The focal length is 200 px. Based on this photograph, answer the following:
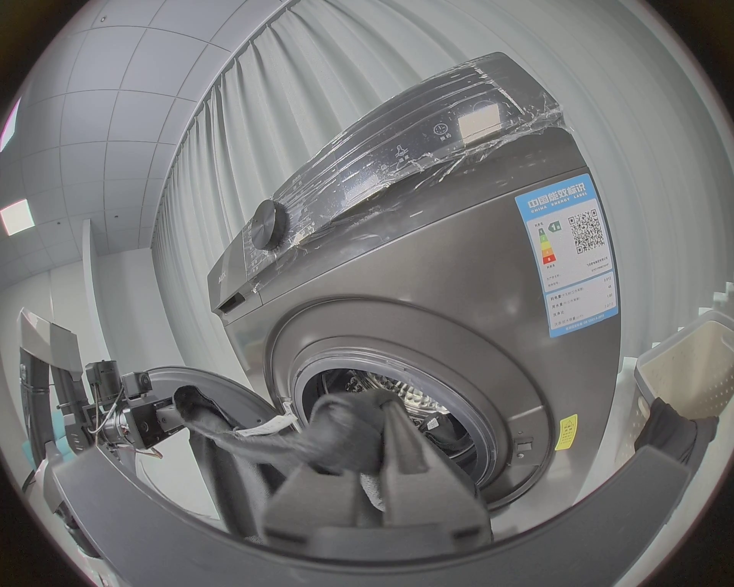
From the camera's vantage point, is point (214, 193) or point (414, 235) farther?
point (214, 193)

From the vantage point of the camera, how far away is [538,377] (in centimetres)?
13.4

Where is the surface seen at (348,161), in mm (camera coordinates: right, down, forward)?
(-18, -121, 163)

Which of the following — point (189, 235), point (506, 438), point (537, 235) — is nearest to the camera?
point (537, 235)

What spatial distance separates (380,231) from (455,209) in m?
0.063

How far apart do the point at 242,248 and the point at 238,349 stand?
0.229 m

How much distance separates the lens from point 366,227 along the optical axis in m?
0.168

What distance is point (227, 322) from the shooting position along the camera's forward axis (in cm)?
36.1

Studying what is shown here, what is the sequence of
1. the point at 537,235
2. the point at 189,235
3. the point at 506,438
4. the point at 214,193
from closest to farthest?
the point at 537,235 → the point at 506,438 → the point at 214,193 → the point at 189,235

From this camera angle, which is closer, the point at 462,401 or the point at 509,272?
the point at 509,272

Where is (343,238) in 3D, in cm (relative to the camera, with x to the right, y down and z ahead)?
(-2.2, -5.0, 18.1)

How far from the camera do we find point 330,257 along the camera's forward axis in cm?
19.4

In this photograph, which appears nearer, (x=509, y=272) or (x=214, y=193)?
(x=509, y=272)

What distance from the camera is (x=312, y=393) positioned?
332 mm

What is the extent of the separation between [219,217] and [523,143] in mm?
1589

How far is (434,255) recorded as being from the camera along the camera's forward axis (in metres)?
0.152

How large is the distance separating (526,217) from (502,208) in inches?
0.76

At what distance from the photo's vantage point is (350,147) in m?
0.161

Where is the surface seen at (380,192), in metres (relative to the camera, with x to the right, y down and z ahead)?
(0.010, -0.081, 0.150)

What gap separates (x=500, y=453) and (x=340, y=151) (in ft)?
1.238

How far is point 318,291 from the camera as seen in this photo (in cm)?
21.4

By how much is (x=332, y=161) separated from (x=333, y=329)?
0.607ft

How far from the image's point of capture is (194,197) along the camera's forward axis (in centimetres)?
131.5
